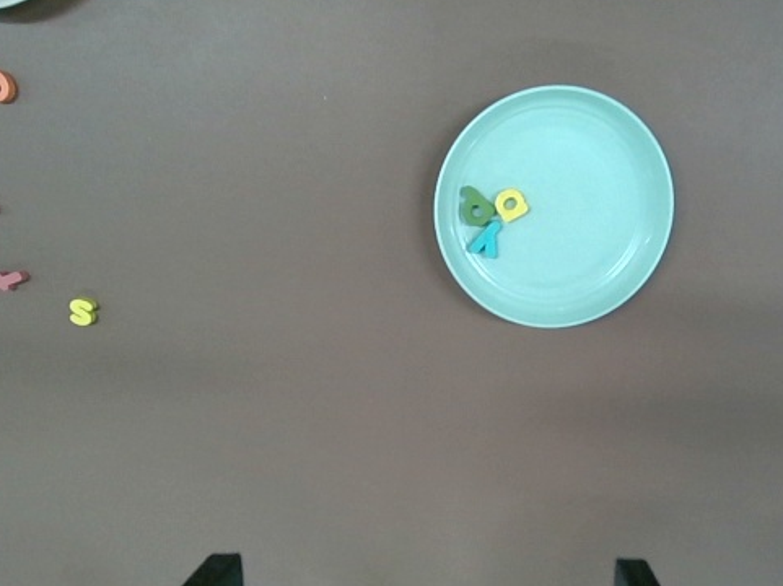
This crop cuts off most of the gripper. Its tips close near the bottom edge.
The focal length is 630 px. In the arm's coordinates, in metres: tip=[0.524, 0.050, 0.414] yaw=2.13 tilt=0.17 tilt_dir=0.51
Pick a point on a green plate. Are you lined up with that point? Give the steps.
Green plate: at (603, 261)
Going straight down, the gripper lands at: (462, 281)
Gap right in the picture ~ 0.124 m
Gap up in the picture ~ 0.013 m
Picture right, in the arm's axes = (cos(yaw), sin(yaw)) = (cos(2.13), sin(2.13)) = (-0.531, 0.848)
Picture up, in the arm's axes = (-sin(yaw), cos(yaw)) = (-0.848, -0.531)
Move = gap right * picture right + gap up * picture up = 0.124 * (-0.531, 0.848) + 0.013 * (-0.848, -0.531) = (-0.077, 0.098) m
Target = tip + move = (0.524, 0.050) + (-0.077, 0.098) = (0.447, 0.148) m
Length of the move = sqrt((-0.077)**2 + 0.098**2) = 0.125 m
Lined up (within 0.02 m)? 0.125 >= 0.02, so no
